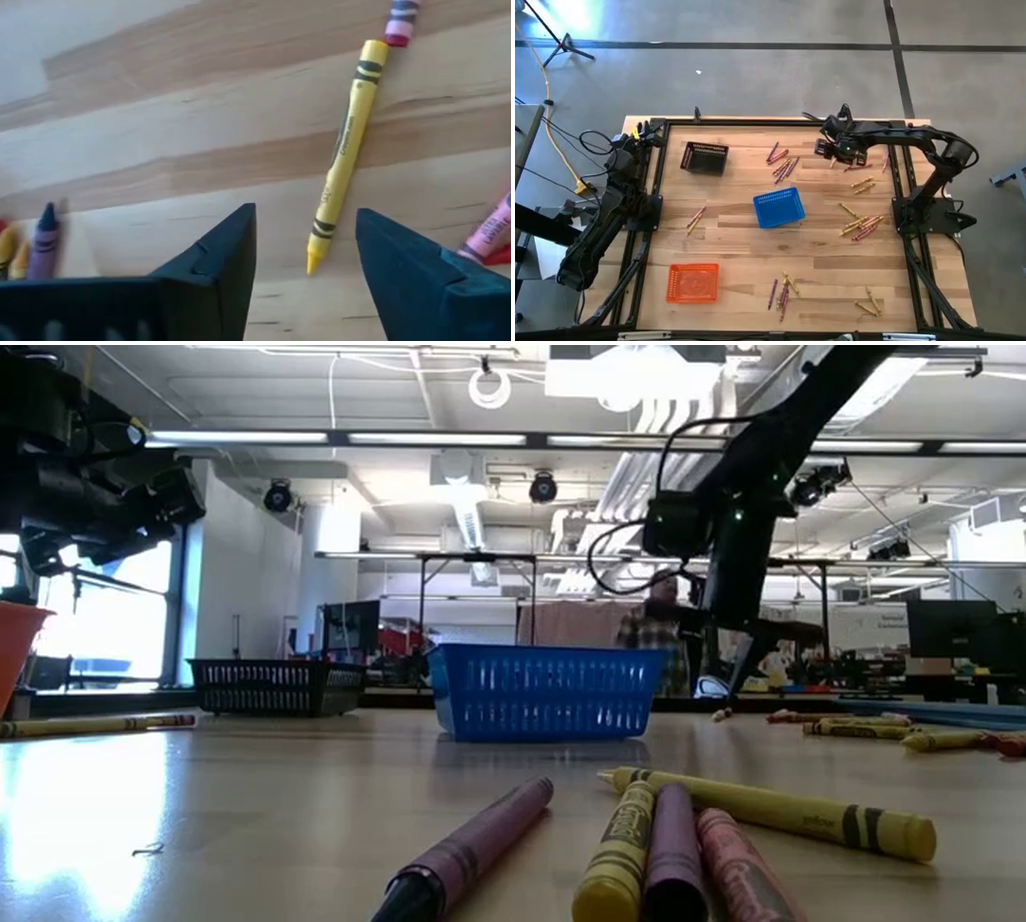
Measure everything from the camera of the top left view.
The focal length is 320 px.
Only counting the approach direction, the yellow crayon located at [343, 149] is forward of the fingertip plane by 0.019m.
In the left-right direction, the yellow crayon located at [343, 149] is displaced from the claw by 0.012m to the right.
